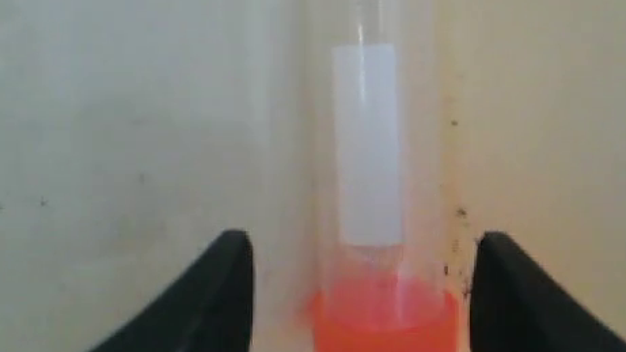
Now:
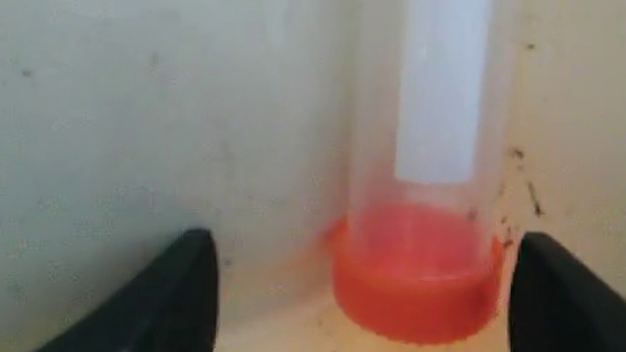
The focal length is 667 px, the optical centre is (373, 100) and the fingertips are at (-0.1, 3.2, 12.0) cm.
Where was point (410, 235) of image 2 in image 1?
[379, 292]
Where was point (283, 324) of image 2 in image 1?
out of view
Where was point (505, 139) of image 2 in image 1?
[446, 201]
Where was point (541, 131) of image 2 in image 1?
[475, 189]
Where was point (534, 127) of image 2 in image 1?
[469, 187]
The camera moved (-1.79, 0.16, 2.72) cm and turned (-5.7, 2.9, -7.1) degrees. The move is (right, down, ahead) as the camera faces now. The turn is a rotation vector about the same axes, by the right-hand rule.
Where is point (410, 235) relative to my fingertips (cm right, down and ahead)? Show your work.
Match in image 1: (379, 292)
Lens distortion: small
Corrected for the turn = (379, 292) rotated by (5.7, -2.9, 7.1) degrees = (326, 220)
Disparity in x = 326 - 410 = -84 px
Pixels from centre = 326 - 373 = -47 px
Depth = (focal length * move right - pixels from centre * move ahead) / disparity = (667 * (-1.79) - (-47) * 2.72) / (-84) = (-1193.93 - (-127.84)) / (-84) = -1066.09 / (-84) = 12.7 cm
Right of the camera = (x - centre x) * depth / focal length = (410 - 373) * 12.7 / 667 = 0.7 cm
Down from the camera = (y - centre y) * depth / focal length = (235 - 100) * 12.7 / 667 = 2.6 cm
Offset = (right, down, depth) - fingertips = (0.7, 2.6, 12.7) - (-0.1, 3.2, 12.0) = (0.8, -0.6, 0.7) cm
Between the fingers? maybe
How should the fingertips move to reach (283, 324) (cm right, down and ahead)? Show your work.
Match in image 1: out of view, so can't triangulate
Depth by eye ≈ 13.0 cm
Right of the camera = (x - centre x) * depth / focal length = (283 - 373) * 13.0 / 667 = -1.8 cm
Down from the camera = (y - centre y) * depth / focal length = (324 - 100) * 13.0 / 667 = 4.4 cm
Offset = (right, down, depth) - fingertips = (-1.8, 4.4, 13.0) - (-0.1, 3.2, 12.0) = (-1.7, 1.2, 1.0) cm
Between the fingers? maybe
